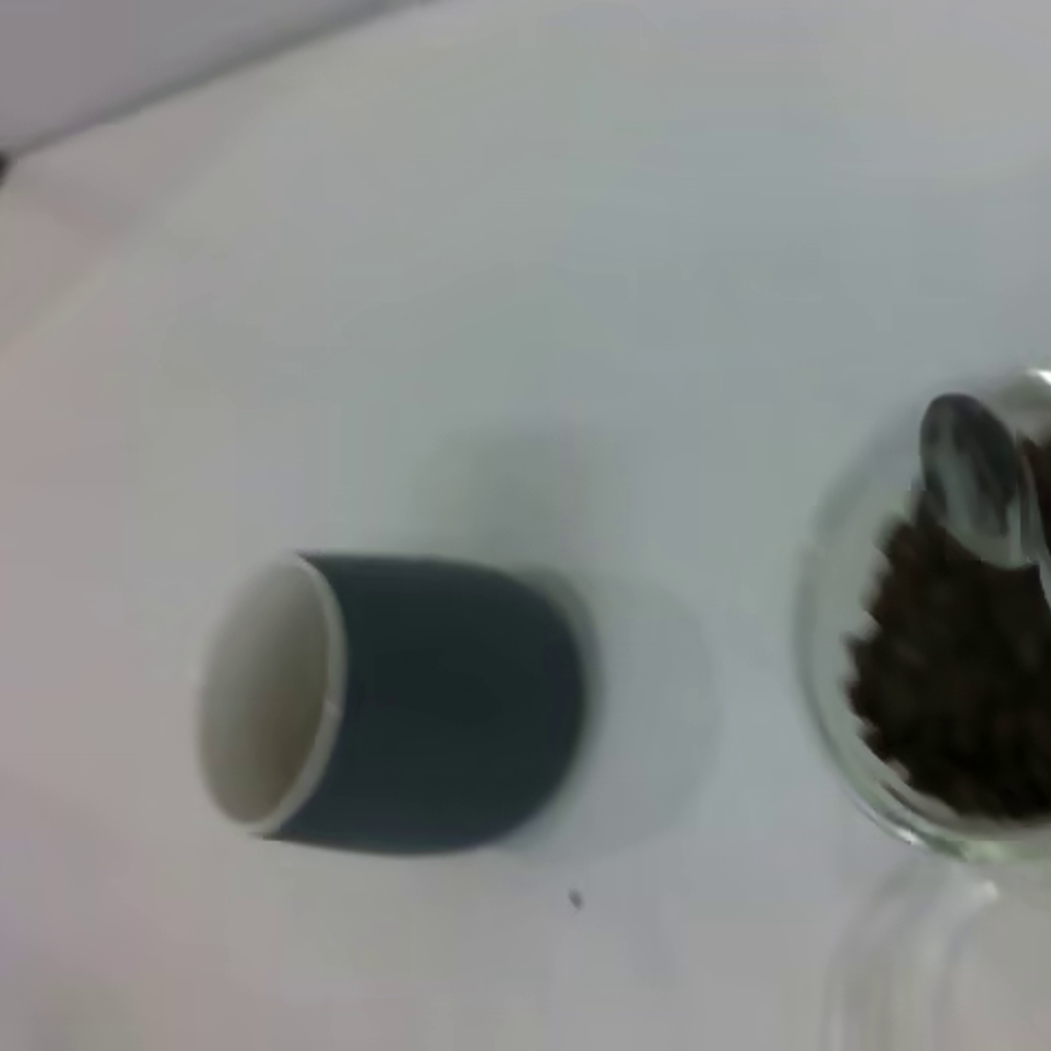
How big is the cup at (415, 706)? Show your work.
Physical size ≈ 11.2 cm
Endpoints: (202, 694), (583, 716)
Size in pixels = √((583 − 202)² + (716 − 694)²) = 382 px
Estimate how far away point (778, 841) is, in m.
0.349
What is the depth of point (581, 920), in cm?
39.4
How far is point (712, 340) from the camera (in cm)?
40.1
